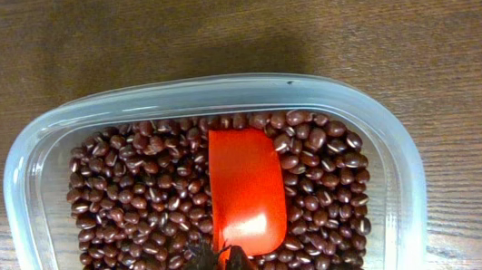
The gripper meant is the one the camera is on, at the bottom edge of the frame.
[request] I need to point straight at the container at pixel (241, 92). How much left/right, how much up/down in cm?
[reply] right by 0.6, then up by 4.8
[request] Fingertips to the orange scoop at pixel (248, 193): how far in cm? Leave out the unit.
[reply] 2.9
[request] how much further does the gripper need to advance to be level with the container at pixel (241, 92)
Use cm. Leave out the unit.
[reply] 2.8
